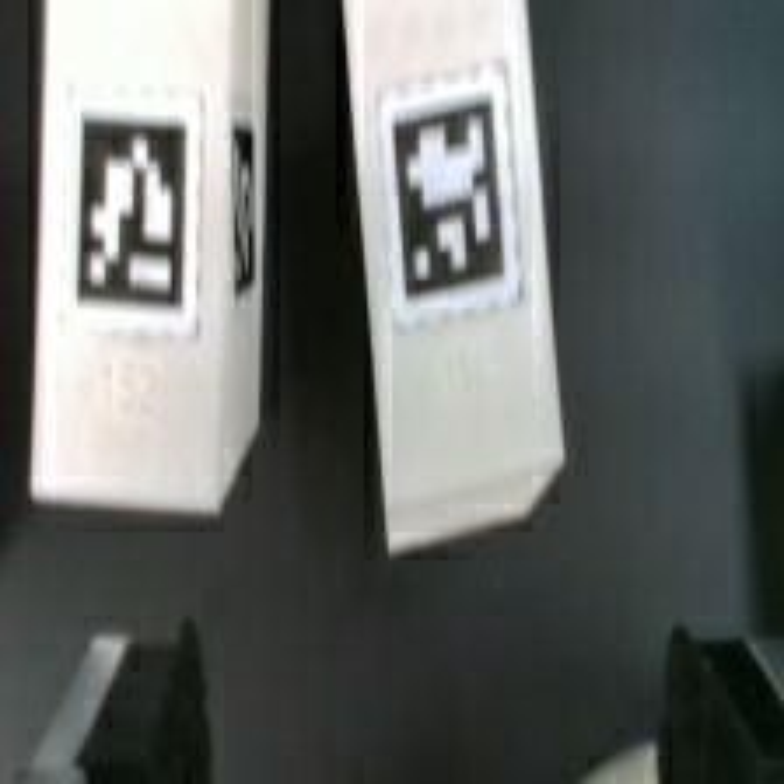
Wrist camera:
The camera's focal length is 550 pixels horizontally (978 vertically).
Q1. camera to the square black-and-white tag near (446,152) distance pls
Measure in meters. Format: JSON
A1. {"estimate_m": 0.108}

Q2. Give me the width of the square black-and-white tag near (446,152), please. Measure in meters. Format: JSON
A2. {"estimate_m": 0.025}

